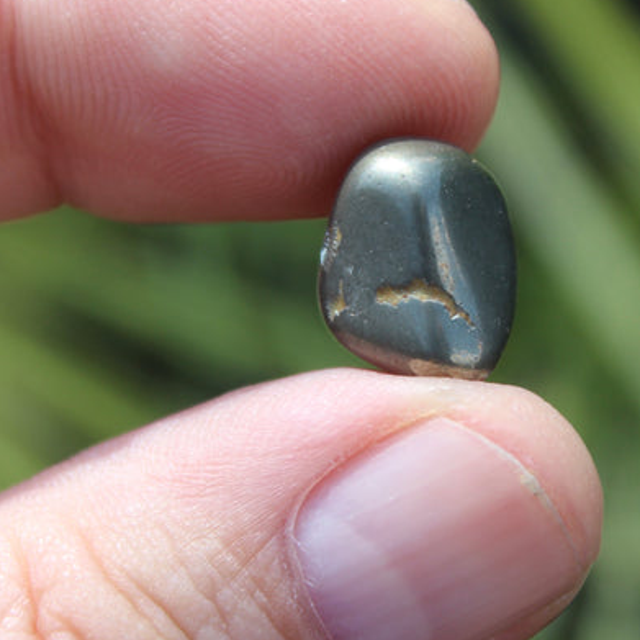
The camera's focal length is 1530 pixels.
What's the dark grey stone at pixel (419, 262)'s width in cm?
The dark grey stone at pixel (419, 262) has a width of 1.2 centimetres.
